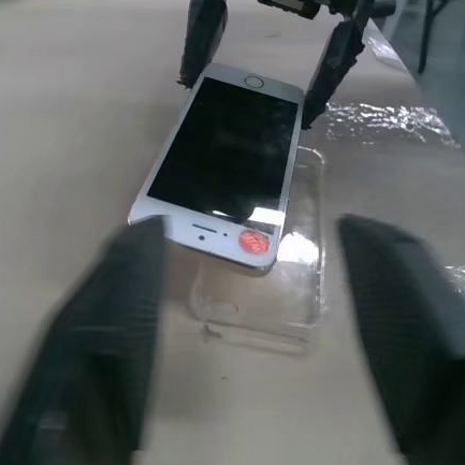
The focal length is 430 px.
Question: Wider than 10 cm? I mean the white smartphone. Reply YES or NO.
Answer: NO

